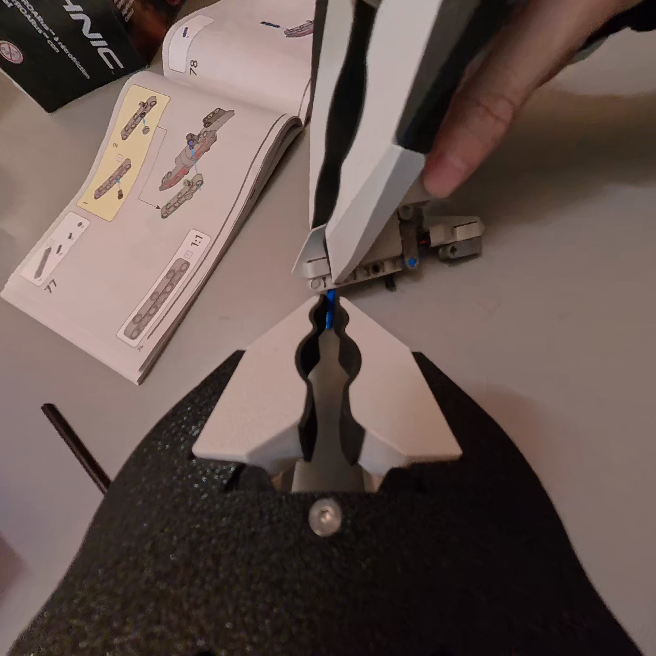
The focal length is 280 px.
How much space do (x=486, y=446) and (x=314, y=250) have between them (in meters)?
0.10

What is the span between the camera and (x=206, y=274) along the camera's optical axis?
0.551 ft

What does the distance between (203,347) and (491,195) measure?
0.19 m

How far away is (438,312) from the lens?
0.15 metres

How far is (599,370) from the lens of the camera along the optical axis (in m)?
0.13

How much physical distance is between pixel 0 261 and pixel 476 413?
30.2 cm

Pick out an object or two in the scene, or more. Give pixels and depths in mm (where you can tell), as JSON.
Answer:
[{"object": "open instruction booklet", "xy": [142, 220], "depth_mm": 183}, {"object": "small blue pin", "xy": [330, 308]}, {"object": "black box", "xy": [64, 46], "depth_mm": 198}, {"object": "grey lego assembly", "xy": [383, 259], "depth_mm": 136}]

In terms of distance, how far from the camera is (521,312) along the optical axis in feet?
0.47

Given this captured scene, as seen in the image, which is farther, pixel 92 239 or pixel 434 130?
pixel 92 239

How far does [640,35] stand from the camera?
17.7cm

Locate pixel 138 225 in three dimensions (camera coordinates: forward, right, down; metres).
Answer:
(0.183, -0.126, -0.068)

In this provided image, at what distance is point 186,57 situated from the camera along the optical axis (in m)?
0.20

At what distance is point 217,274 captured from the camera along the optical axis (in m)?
0.17

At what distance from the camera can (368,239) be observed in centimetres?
11.3

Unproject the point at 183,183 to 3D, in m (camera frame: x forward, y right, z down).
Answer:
(0.181, -0.095, -0.095)

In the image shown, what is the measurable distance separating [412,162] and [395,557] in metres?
0.10

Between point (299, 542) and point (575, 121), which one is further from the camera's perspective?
point (575, 121)

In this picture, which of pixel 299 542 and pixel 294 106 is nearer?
pixel 299 542
